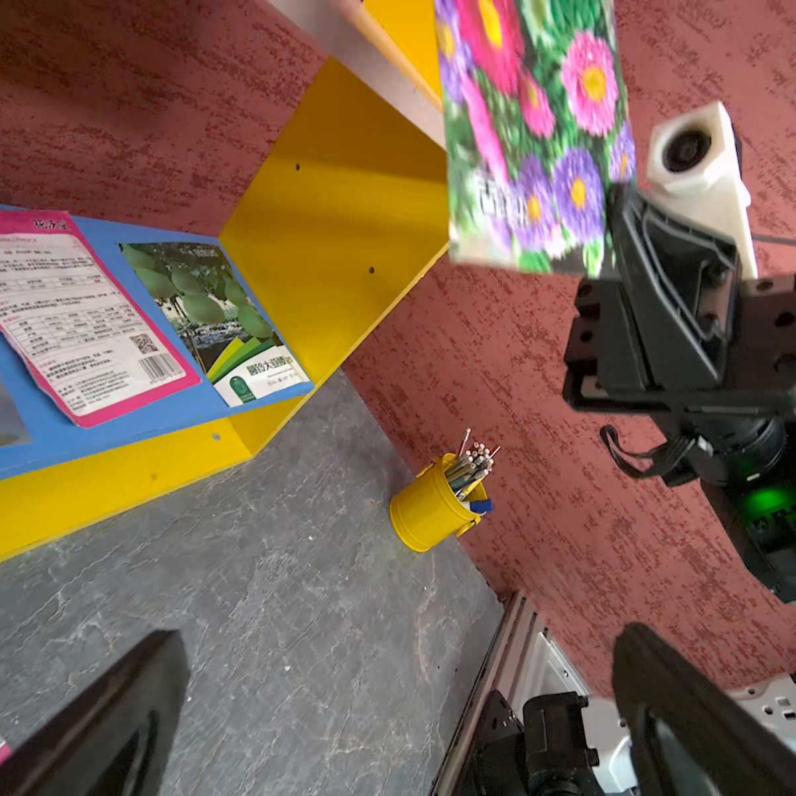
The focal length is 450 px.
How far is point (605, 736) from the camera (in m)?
0.42
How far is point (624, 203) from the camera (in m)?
0.15
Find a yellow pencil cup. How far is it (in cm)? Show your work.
Position in the image: (426, 512)
Opposite edges: (418, 477), (446, 537)
Size in pixels = √((446 − 418)² + (537 − 477)²) = 66 px
Physical size ≈ 8.9 cm
Distance = focal length × physical size ÷ size in pixels = 450 × 8.9 ÷ 66 = 60.7 cm
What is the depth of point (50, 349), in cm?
29.2
